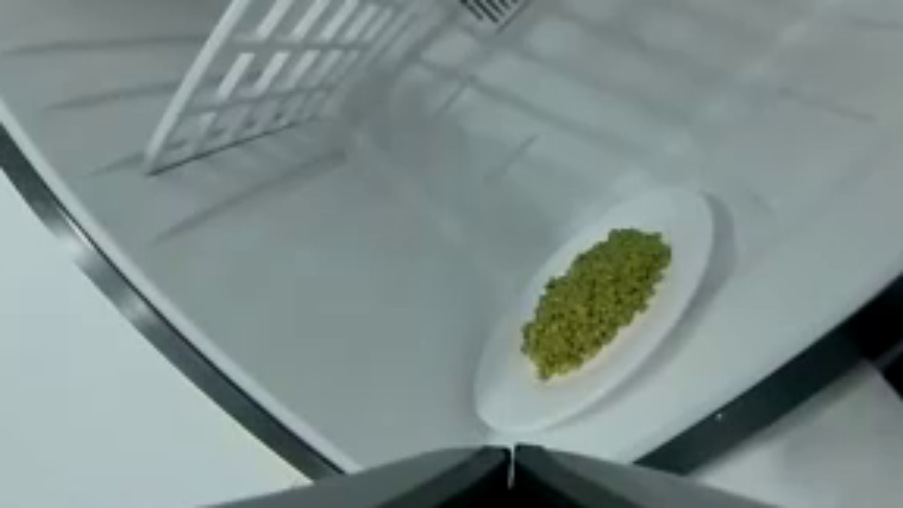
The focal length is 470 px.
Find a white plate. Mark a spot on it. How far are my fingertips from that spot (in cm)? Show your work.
Where the fingertips would meet: pixel (490, 439), depth ≈ 10.7 cm
White plate: pixel (515, 402), depth ≈ 20.7 cm
Ahead = object depth - fingertip depth = 20.7 - 10.7 = 10.0 cm
Right of the fingertips ≈ 0.5 cm
Down from the fingertips ≈ 3.2 cm
Straight-line distance = √(ahead² + right² + down²) = √(10.0² + 0.5² + 3.2²) = 10.5 cm
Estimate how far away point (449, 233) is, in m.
0.35
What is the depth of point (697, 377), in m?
0.16
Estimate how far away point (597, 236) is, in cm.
27.9
